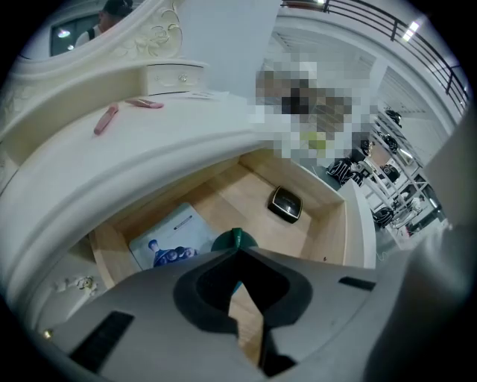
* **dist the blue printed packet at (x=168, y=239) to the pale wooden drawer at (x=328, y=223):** 29.0 cm
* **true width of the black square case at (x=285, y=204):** 7.3 cm
